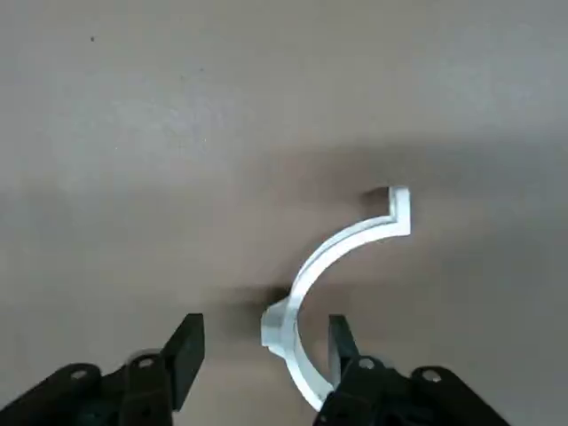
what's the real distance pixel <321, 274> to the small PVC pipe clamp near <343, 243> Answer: ~0.025 meters
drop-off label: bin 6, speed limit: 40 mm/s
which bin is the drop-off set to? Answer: The drop-off is set to bin 6.
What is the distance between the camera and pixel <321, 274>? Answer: Roughly 0.183 meters.
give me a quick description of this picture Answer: A curved white plastic piece, like half a pipe clamp, lies on a plain greyish-brown surface with two black gripper fingers at the bottom edge.
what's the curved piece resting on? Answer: A plain, smooth greyish-brown surface.
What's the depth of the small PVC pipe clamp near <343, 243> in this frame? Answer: Somewhere near 0.168 meters.
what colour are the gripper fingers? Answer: Black.
